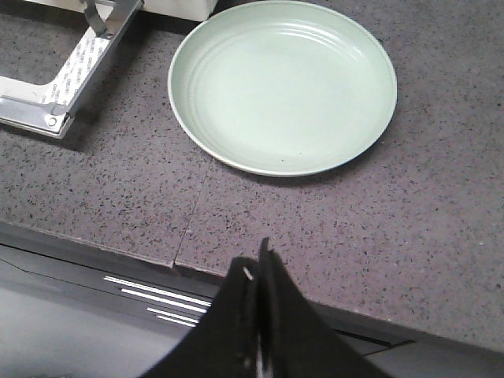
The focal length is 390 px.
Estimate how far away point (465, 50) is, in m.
0.394
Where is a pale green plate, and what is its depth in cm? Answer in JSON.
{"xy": [282, 87], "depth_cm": 36.7}
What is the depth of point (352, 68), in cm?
37.1
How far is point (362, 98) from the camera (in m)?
0.354
